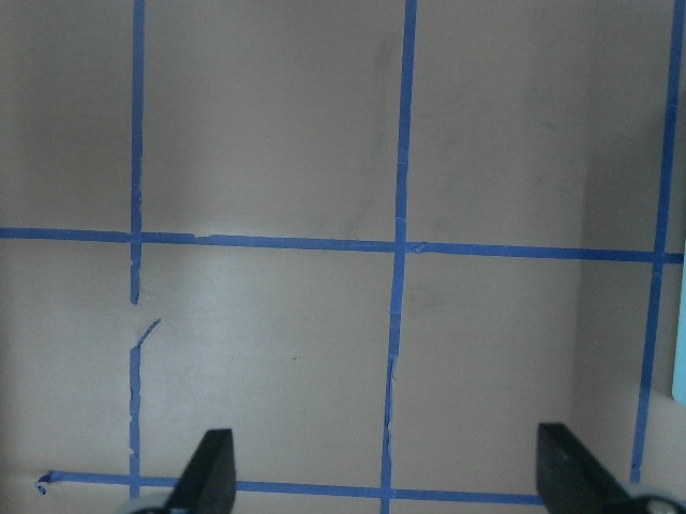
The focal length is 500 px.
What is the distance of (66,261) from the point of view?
0.47 m

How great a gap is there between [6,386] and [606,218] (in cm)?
59.0

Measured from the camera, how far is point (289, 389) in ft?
1.55

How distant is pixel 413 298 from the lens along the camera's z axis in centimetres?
46.3

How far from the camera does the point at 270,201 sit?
457mm

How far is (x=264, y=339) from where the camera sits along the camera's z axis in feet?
1.54

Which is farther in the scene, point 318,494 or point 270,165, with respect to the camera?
point 318,494

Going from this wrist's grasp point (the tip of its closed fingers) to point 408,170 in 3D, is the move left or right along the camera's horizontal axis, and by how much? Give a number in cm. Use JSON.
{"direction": "right", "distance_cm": 4.3}

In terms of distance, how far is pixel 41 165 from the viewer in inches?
18.00

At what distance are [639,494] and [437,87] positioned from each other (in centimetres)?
43.5

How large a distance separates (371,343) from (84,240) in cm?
28.6

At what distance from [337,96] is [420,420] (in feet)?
1.03

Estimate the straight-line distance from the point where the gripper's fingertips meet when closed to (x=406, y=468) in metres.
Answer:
0.35

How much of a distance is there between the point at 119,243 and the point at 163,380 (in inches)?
5.39

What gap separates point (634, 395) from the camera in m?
0.47

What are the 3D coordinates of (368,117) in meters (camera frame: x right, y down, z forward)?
(0.017, -0.124, 0.448)

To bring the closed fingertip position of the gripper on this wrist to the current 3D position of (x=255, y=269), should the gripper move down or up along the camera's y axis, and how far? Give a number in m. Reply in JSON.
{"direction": "up", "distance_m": 0.046}

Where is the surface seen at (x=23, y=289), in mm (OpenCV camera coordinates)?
(-310, 34, 468)

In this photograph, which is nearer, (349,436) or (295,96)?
(295,96)

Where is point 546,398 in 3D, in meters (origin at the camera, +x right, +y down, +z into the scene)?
(0.187, 0.138, 0.471)

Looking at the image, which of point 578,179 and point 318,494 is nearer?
point 578,179

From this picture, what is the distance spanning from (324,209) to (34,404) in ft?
1.11

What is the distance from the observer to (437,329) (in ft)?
1.53

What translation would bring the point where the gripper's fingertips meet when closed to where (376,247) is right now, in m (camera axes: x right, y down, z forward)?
(0.014, -0.066, 0.300)

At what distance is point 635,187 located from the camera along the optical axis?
45.1 cm
